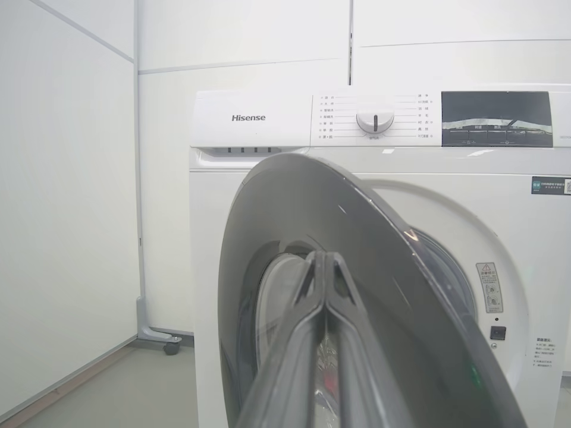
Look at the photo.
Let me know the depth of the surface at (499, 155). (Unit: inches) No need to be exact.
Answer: About 13 in from the camera.
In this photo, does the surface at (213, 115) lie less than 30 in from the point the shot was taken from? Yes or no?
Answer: yes
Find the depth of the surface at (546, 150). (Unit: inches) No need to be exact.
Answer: Roughly 12 in from the viewpoint.
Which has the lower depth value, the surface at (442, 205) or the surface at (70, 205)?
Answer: The surface at (442, 205), by the look of it.
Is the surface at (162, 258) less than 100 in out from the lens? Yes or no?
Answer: yes
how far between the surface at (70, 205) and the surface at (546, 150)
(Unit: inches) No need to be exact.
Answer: roughly 43 in
